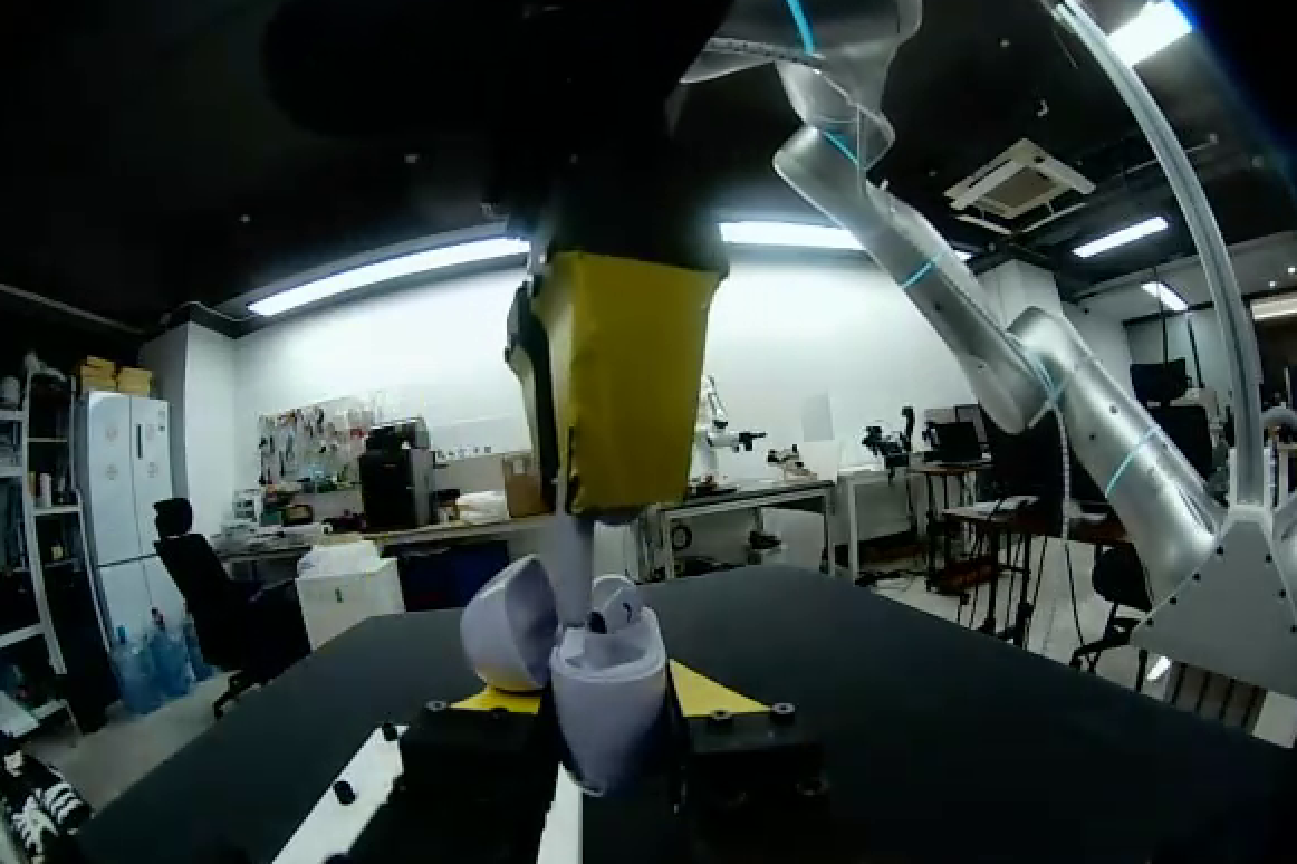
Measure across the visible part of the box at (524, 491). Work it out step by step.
Real size ≈ 31.9 cm
Edges: (518, 455), (528, 514)
Apparent size = √((528 − 518)² + (514 − 455)²) = 60 px
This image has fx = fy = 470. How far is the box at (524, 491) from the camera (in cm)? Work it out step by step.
Depth = focal length × real size / apparent size = 470 × 31.9 / 60 = 249.9 cm
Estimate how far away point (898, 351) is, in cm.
328.2
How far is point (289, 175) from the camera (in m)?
2.085
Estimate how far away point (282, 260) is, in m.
2.475
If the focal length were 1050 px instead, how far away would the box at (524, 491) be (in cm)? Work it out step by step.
Depth = focal length × real size / apparent size = 1050 × 31.9 / 60 = 558.2 cm
